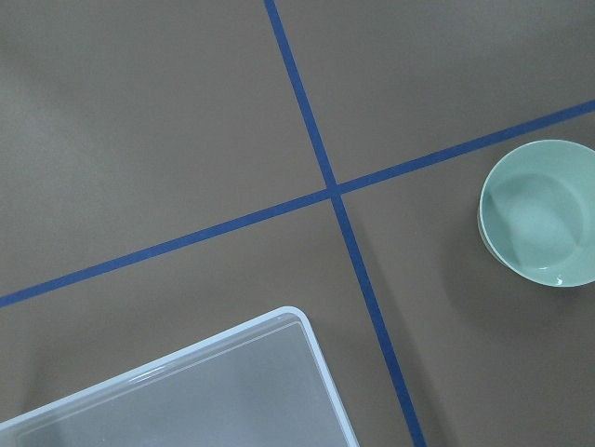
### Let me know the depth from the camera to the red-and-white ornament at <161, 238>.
Not in view

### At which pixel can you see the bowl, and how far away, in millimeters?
<541, 213>, 384 mm

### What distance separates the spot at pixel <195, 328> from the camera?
395 mm

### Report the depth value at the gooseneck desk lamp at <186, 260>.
Not visible

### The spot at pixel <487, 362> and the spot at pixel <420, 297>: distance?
77 mm

